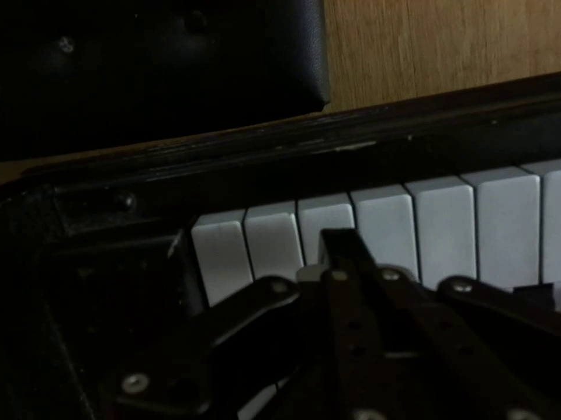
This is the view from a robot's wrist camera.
Estimate the camera's range to point (239, 282). [inches] Round it. Return JSON.
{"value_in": 7}
Need depth of the dark end block at (115, 268) from the camera. [inches] Round it. Return JSON.
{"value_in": 7}
Please report the distance between the lens and point (434, 196). [inches] Round it. Return JSON.
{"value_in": 7}
In terms of distance from the camera, does point (435, 76) exceed point (99, 76)? Return JSON.
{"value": true}
Next, the distance between point (99, 76) and the dark end block at (115, 268). [inches] Round it. Return JSON.
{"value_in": 13}
